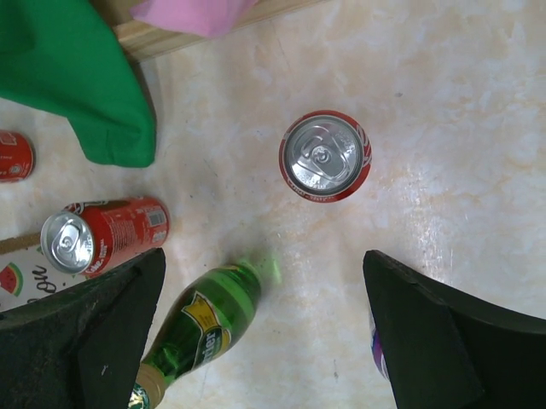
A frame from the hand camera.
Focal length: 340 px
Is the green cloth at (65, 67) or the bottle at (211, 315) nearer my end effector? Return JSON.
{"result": "bottle"}

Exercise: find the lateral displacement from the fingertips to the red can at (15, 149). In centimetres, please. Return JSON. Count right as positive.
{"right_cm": -29.7}

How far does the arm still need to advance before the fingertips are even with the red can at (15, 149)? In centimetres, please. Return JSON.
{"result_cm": 22.2}

